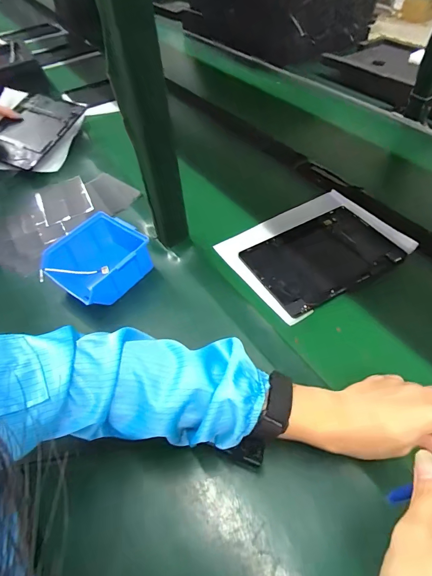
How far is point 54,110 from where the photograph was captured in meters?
0.816

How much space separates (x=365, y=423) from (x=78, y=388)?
27.1cm

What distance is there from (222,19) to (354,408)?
139.7 centimetres

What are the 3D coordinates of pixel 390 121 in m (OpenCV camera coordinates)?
(0.431, -0.410, 0.840)

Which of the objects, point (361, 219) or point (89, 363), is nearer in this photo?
point (89, 363)

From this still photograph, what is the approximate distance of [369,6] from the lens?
111.5cm

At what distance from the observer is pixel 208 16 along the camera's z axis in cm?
127.0

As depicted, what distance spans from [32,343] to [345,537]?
1.200 feet

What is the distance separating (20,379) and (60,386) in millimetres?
31

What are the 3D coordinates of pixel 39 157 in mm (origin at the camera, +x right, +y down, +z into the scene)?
(-390, -287, 752)

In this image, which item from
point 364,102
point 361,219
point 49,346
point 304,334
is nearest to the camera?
point 49,346

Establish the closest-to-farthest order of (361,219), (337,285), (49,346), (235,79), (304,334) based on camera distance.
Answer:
(49,346) → (304,334) → (337,285) → (361,219) → (235,79)

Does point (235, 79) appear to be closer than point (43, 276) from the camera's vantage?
No

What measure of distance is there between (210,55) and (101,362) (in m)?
1.278

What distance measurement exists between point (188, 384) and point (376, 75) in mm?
1059

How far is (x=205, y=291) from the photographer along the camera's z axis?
532 mm

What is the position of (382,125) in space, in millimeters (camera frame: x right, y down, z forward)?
(422, -411, 863)

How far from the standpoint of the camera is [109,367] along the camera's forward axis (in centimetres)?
31.0

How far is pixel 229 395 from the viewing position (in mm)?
305

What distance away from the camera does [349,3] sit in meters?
1.079

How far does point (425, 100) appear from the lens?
0.772 m

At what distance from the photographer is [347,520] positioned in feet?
1.191
